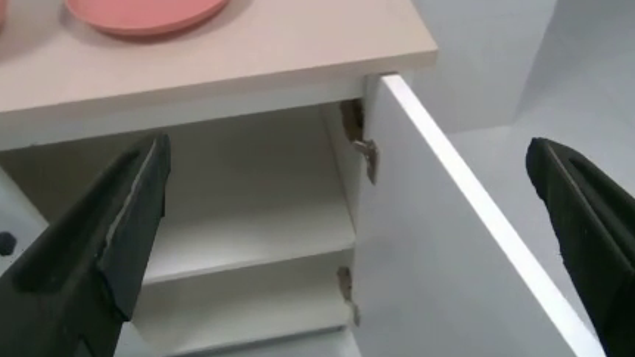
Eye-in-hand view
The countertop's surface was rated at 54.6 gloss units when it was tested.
> Check whether the distance from the camera to the surface at (548, 53) is below 4000 mm. (yes/no)
yes
> How far do you reckon the white cabinet door at pixel (481, 282) is from the surface at (444, 77) (millimetres)?
approx. 1026 mm
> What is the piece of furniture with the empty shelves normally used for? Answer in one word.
Storage
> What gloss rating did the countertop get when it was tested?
54.6 gloss units
> what depth is the surface at (451, 344) at
I need it in millimetres.
approx. 499 mm
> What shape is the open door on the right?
The open door is a flat rectangular panel.
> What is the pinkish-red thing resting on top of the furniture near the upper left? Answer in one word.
Plate
